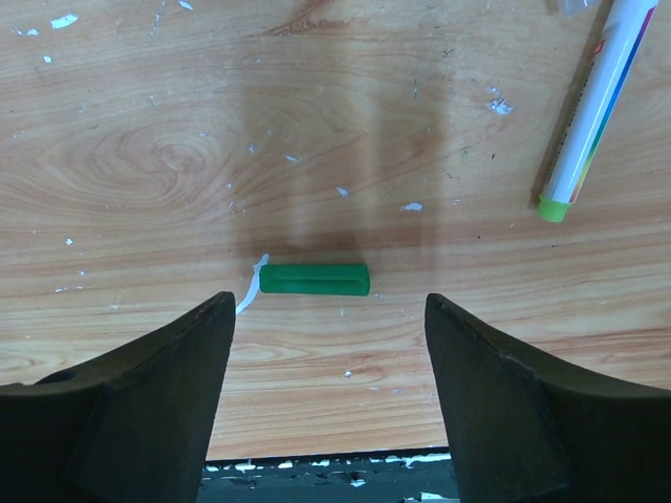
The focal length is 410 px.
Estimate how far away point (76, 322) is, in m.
0.178
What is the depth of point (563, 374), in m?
0.078
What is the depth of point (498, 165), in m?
0.140
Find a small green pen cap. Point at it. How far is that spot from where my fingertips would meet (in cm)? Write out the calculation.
Where the fingertips would meet: pixel (314, 302), depth ≈ 14.9 cm
Small green pen cap: pixel (348, 278), depth ≈ 15.4 cm
Ahead = object depth - fingertip depth = 15.4 - 14.9 = 0.5 cm
Right of the fingertips ≈ 1.2 cm
Down from the fingertips ≈ -0.9 cm
Distance = √(ahead² + right² + down²) = √(0.5² + 1.2² + (-0.9)²) = 1.6 cm
